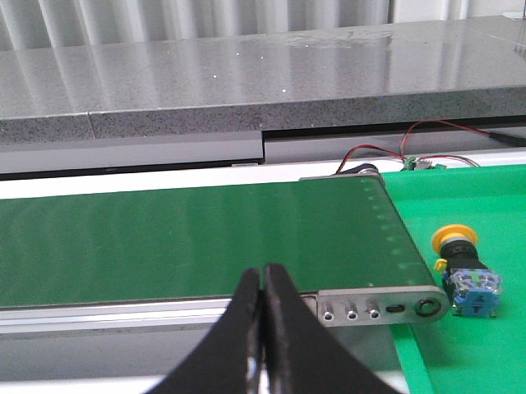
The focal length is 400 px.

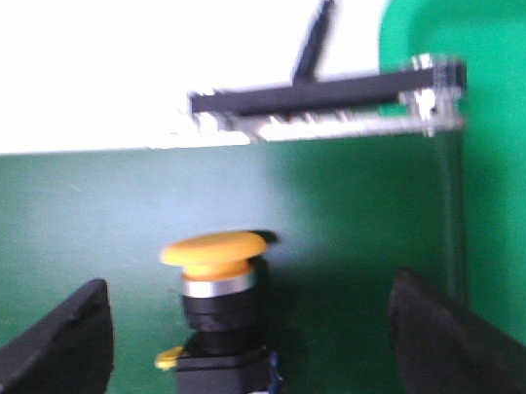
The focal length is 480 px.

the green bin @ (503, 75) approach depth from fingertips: 14.5 cm
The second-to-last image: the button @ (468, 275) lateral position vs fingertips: 15.7 cm to the right
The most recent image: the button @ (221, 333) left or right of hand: left
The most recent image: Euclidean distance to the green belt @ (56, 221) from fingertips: 11.8 cm
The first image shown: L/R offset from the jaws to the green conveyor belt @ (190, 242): 5.8 cm to the left
